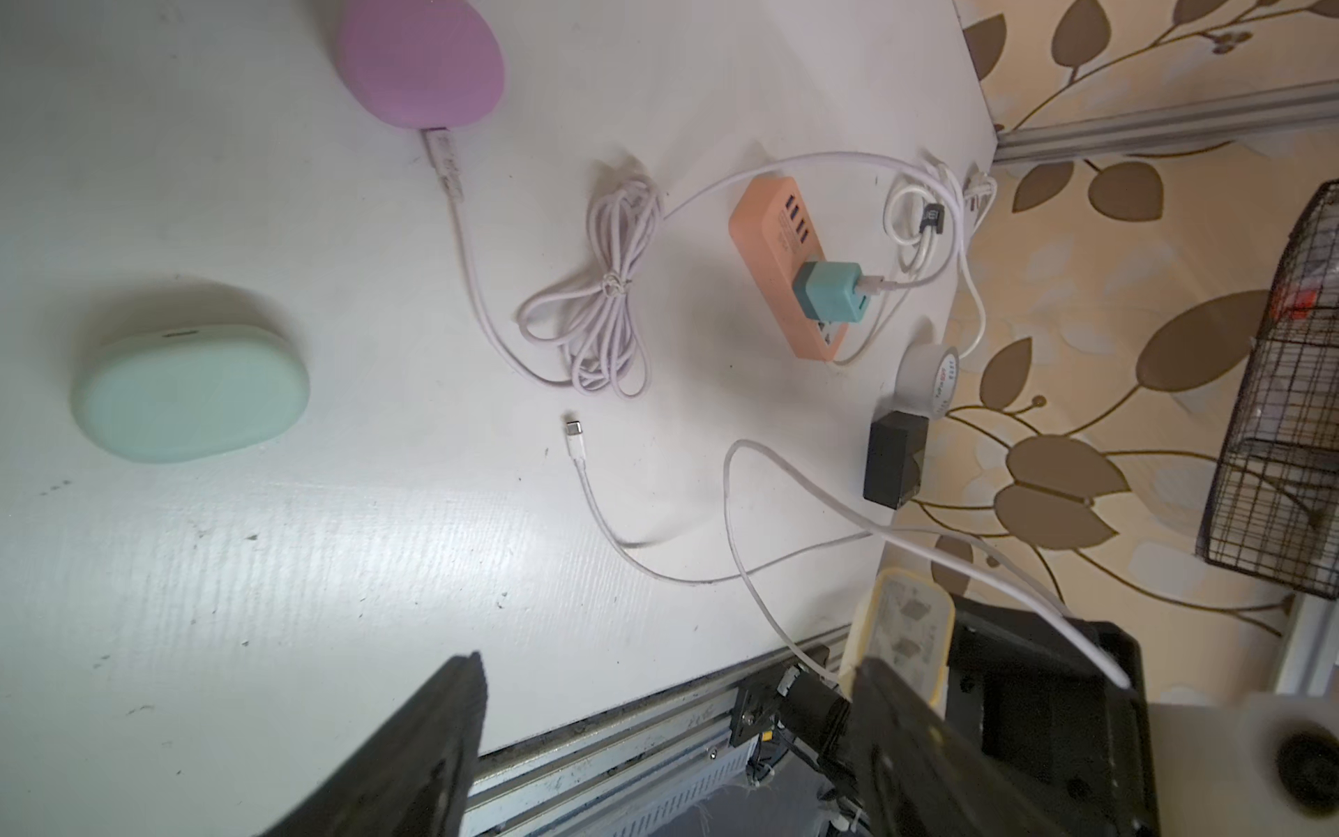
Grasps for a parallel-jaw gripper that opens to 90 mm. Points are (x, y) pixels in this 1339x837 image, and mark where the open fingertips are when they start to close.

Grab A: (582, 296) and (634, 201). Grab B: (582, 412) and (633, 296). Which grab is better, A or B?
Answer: B

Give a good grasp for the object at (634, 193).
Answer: [[567, 197], [640, 297]]

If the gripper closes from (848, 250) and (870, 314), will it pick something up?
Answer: Yes

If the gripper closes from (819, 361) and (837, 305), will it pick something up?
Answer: No

